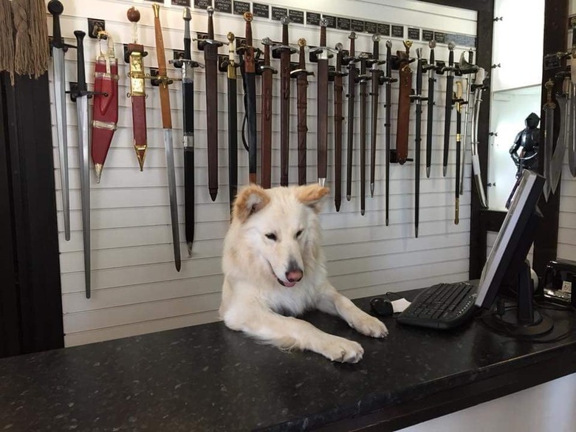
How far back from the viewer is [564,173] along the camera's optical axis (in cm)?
296

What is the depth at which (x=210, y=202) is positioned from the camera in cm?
279

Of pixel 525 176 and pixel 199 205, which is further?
pixel 199 205

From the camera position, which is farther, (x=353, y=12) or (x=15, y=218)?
(x=353, y=12)

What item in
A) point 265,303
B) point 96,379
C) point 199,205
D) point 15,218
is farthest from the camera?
point 199,205

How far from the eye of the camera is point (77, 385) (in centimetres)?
106

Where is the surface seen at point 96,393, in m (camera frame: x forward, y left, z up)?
(1.02, 0.45, -0.42)

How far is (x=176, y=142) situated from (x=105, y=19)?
0.76m

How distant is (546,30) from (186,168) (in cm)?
266

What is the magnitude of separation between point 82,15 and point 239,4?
926mm

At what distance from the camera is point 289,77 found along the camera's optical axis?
2820mm

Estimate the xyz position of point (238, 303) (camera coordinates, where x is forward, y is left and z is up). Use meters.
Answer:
(1.54, 0.17, -0.31)

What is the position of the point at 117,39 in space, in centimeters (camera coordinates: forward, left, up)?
(244, 95, 99)

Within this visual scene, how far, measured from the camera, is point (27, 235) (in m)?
2.34

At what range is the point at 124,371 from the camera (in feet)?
3.72

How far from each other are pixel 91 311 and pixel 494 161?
334 cm

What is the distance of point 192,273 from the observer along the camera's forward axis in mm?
2777

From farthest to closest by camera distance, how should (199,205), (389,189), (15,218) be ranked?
(389,189)
(199,205)
(15,218)

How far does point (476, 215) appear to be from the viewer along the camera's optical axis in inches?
150

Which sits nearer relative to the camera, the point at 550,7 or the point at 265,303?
the point at 265,303

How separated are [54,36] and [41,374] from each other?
1798 millimetres

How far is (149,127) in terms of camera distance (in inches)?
102

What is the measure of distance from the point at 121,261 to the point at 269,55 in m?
1.55
